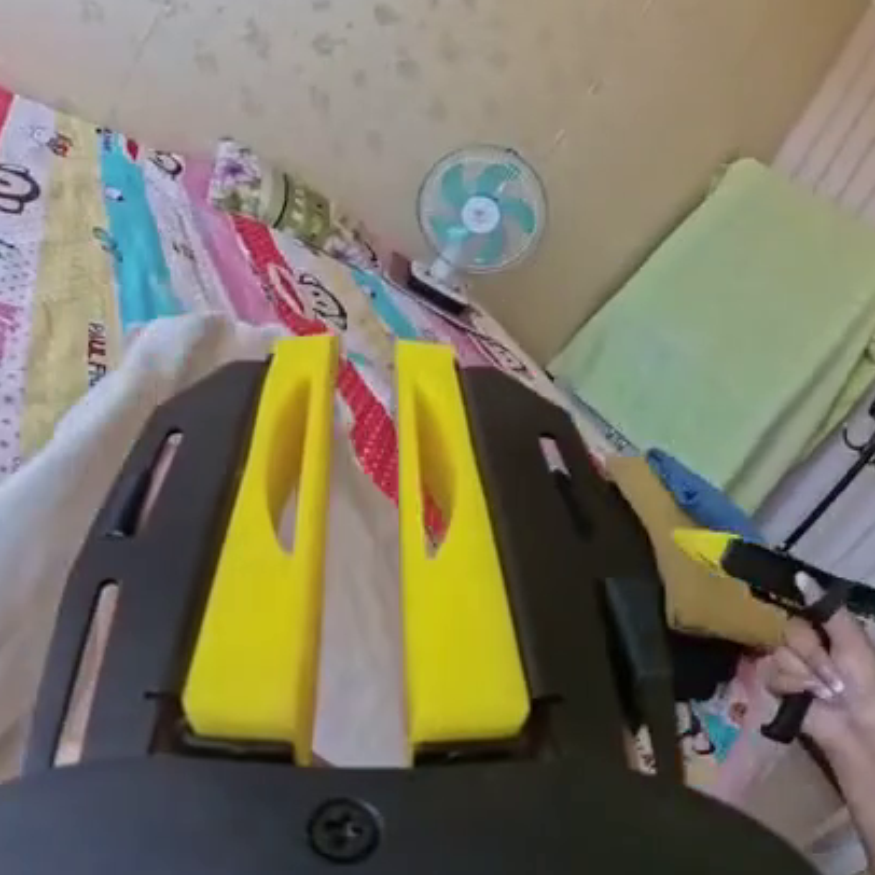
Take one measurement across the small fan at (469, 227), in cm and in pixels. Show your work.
Physical size ≈ 40.5 cm
Edge pixels: (419, 221), (537, 237)
Size in the image = √((537 - 419)² + (237 - 221)²) = 119 px
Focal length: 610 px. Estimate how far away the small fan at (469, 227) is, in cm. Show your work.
Depth = focal length × physical size / size in the image = 610 × 40.5 / 119 = 207.6 cm
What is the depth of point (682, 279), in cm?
278.6
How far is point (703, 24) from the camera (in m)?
2.244
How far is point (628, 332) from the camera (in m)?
2.895
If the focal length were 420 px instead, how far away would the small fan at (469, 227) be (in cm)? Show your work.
Depth = focal length × physical size / size in the image = 420 × 40.5 / 119 = 142.9 cm
